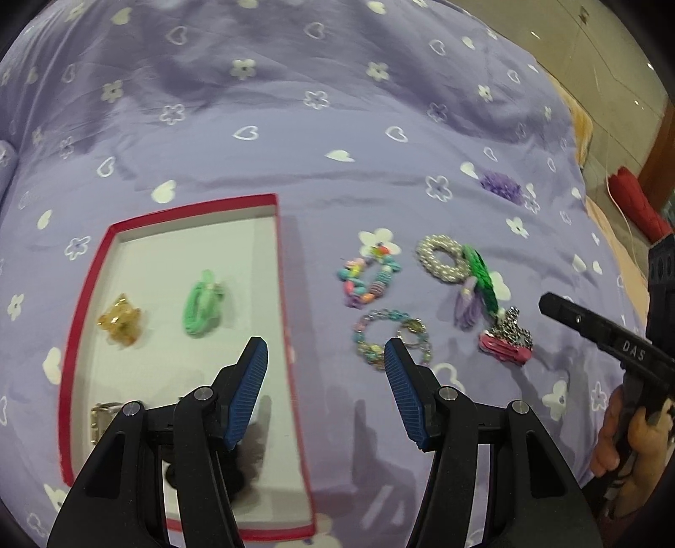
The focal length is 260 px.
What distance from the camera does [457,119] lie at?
1.349ft

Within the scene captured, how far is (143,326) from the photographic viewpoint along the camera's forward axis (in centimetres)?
18.9

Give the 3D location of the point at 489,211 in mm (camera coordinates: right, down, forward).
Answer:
(239, -96, 318)

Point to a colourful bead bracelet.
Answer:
[366, 280]

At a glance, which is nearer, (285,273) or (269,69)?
(285,273)

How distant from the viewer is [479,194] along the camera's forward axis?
0.32 metres

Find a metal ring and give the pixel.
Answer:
(101, 415)

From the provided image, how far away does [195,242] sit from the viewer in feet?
0.81

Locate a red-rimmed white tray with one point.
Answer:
[282, 269]

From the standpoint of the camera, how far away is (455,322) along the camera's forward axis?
0.22 meters

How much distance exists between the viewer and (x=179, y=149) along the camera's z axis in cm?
30.4

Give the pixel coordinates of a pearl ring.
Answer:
(441, 259)

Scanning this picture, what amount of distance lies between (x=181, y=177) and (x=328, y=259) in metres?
0.24

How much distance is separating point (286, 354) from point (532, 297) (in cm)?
28.7

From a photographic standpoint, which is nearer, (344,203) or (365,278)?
(365,278)

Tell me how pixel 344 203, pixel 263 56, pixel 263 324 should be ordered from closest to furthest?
1. pixel 263 324
2. pixel 344 203
3. pixel 263 56

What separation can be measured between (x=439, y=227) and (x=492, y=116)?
0.39m

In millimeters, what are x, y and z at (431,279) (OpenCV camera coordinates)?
(104, 2, 241)

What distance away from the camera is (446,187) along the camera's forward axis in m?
0.32

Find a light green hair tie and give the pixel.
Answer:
(203, 310)

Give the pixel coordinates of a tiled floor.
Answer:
(611, 55)

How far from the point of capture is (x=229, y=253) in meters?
0.24

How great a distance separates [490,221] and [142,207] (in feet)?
1.54
